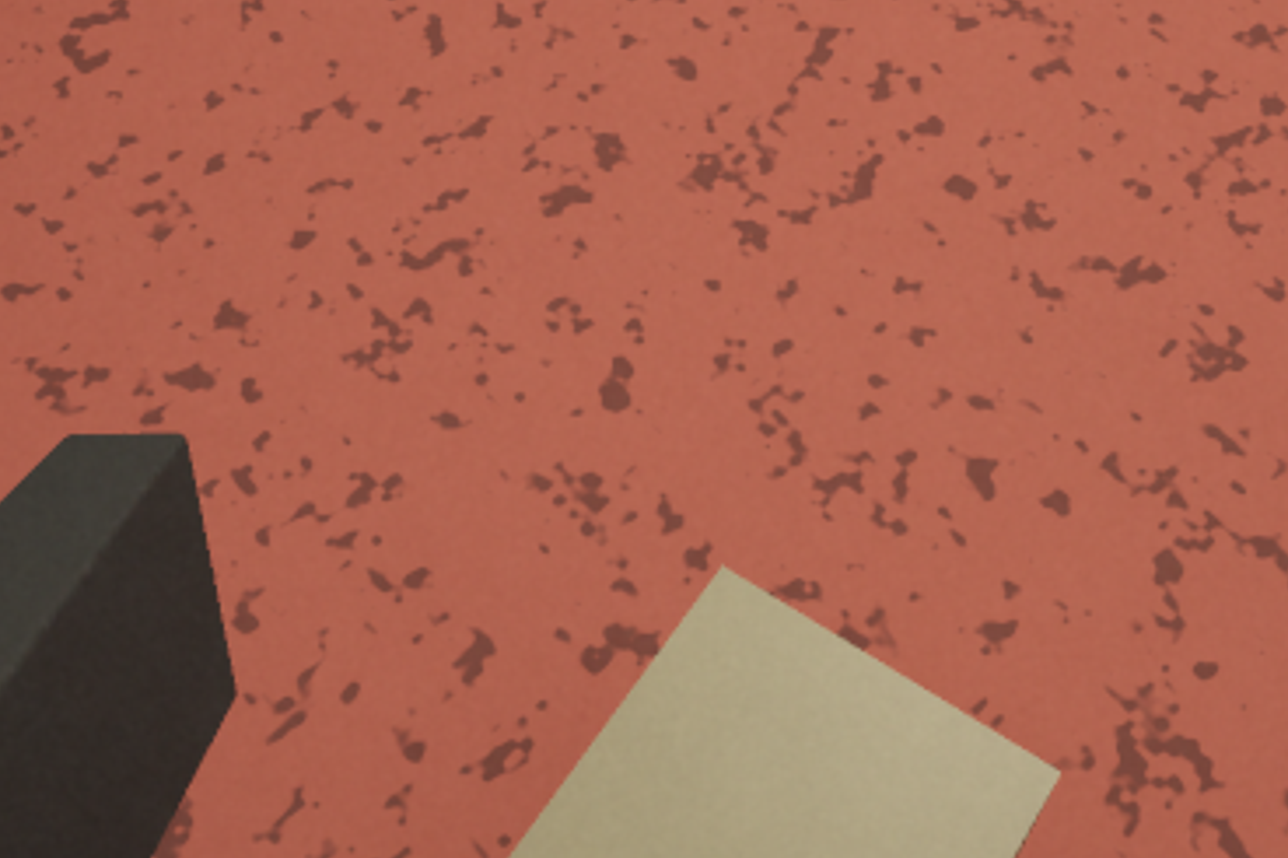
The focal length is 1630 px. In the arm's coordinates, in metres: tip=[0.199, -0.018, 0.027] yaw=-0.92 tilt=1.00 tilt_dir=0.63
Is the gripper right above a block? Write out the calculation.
Block: at (761, 838)
Where the gripper would land, going straight down: (808, 769)
Error right in the image: about -0.004 m
Error up in the image: about -0.006 m
Image right, in the arm's axes = (cos(yaw), sin(yaw)) = (cos(-0.92), sin(-0.92)) = (0.606, -0.796)
Image up, in the arm's axes = (-sin(yaw), cos(yaw)) = (0.796, 0.606)
Move = error right * image right + error up * image up = -0.004 * (0.606, -0.796) + (-0.006) * (0.796, 0.606) = (-0.007, 0.000) m
Goal = tip + move = (0.199, -0.018) + (-0.007, 0.000) = (0.192, -0.018) m
Distance to move = sqrt((-0.007)^2 + 0.000^2) = 0.007 m
Lined up (within 0.02 m)? 0.007 < 0.02, so yes
